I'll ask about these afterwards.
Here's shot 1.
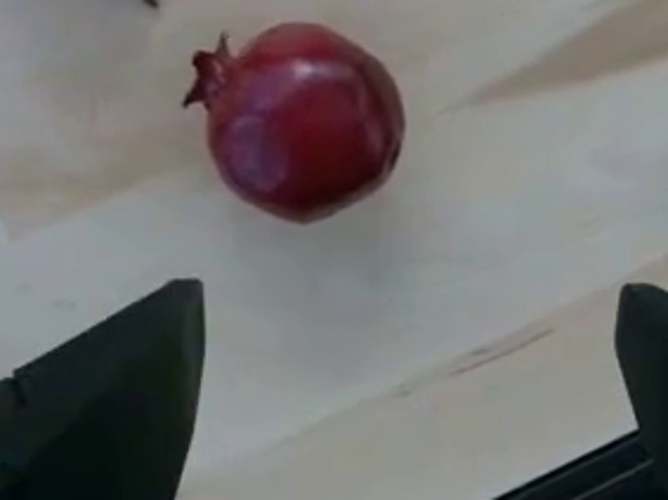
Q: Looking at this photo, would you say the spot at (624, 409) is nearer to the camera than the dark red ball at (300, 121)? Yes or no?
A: no
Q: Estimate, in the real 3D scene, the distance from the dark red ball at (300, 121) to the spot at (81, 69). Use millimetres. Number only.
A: 72
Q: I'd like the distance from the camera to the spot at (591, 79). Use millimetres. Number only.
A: 220
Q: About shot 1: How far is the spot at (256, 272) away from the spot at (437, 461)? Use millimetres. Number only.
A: 88
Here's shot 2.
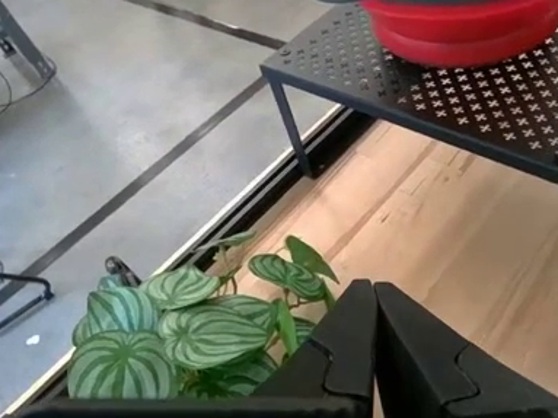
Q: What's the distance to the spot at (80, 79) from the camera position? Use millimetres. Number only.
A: 2792
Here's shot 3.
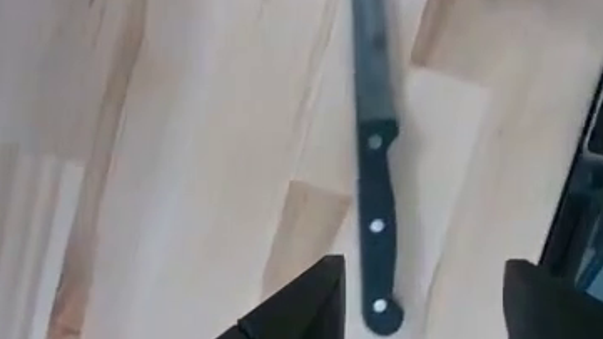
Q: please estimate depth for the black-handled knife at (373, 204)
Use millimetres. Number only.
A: 256
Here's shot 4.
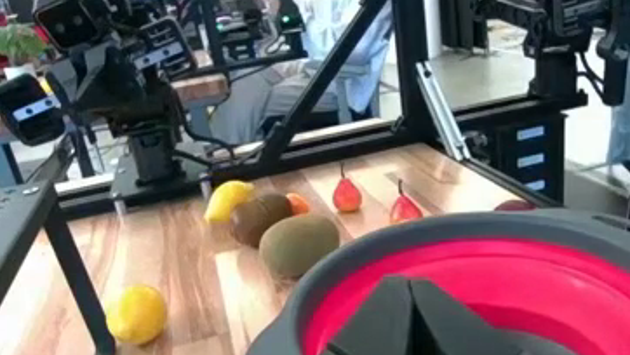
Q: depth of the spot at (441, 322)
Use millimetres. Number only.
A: 82
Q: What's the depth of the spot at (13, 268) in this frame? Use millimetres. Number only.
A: 317
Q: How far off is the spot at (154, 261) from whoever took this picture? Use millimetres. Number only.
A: 654
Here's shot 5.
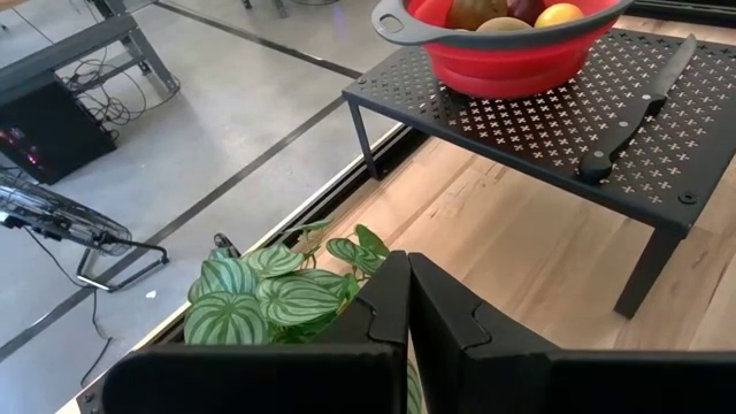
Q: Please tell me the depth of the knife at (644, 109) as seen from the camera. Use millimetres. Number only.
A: 278
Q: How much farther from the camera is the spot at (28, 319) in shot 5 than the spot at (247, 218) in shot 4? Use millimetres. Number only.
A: 972
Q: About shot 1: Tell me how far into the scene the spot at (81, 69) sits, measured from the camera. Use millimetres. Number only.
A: 201
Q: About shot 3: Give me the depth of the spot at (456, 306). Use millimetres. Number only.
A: 271
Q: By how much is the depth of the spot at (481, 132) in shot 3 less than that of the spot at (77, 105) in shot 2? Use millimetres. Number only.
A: 2343
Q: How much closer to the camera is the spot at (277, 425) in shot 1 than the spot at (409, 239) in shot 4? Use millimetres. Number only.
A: 183
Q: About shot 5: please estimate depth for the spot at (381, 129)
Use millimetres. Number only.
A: 537
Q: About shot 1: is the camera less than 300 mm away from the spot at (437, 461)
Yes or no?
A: yes
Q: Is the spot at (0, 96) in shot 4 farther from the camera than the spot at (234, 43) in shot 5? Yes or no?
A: no
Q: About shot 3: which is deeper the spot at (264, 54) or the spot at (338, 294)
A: spot at (264, 54)
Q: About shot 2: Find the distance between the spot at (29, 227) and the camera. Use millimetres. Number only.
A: 2031
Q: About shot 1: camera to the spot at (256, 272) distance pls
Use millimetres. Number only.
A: 225
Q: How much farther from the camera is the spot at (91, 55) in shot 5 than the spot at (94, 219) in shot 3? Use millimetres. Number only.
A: 2344
